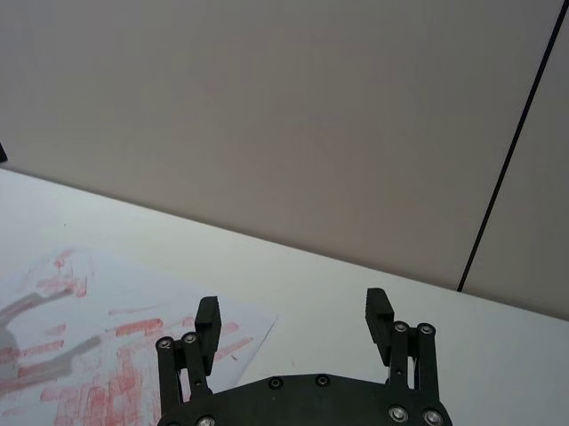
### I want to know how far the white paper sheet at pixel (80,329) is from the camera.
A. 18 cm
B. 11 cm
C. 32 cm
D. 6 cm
C

